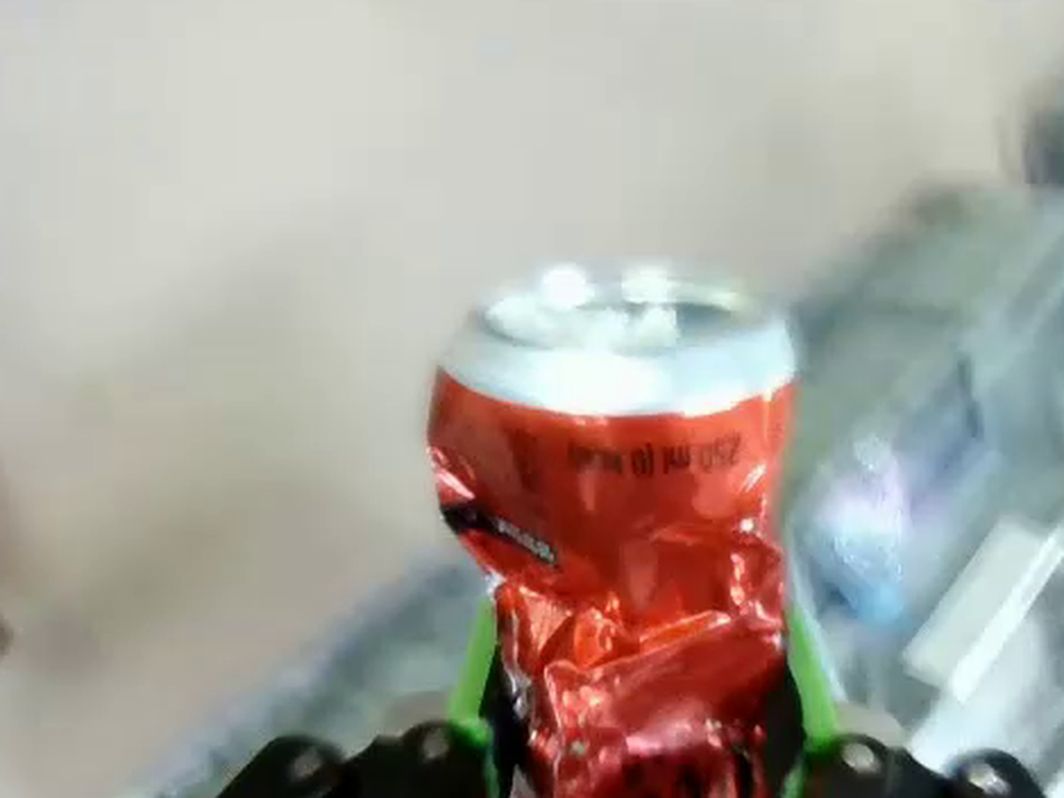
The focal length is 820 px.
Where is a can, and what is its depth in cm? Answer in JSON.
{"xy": [613, 409], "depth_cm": 11.1}
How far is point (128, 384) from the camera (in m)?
0.266
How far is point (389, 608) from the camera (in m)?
0.332
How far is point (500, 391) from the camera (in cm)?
11.6
